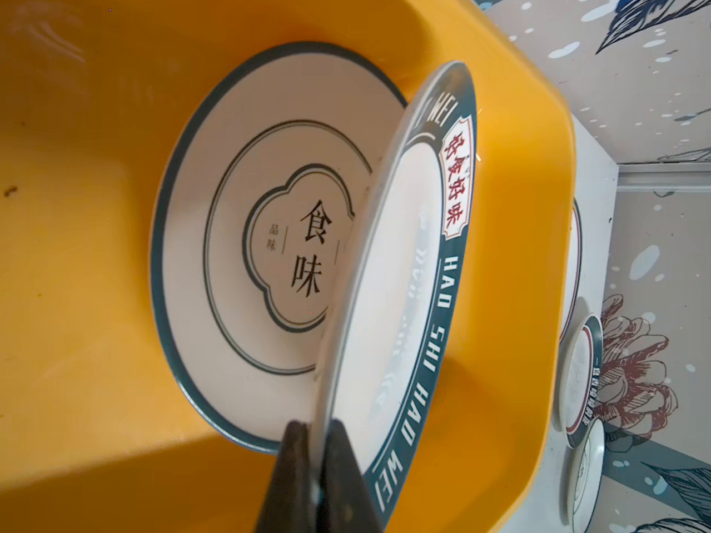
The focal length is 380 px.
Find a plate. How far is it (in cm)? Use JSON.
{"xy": [287, 138], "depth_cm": 17.1}
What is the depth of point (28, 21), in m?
0.116
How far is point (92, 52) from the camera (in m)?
0.128
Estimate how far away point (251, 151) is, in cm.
15.9
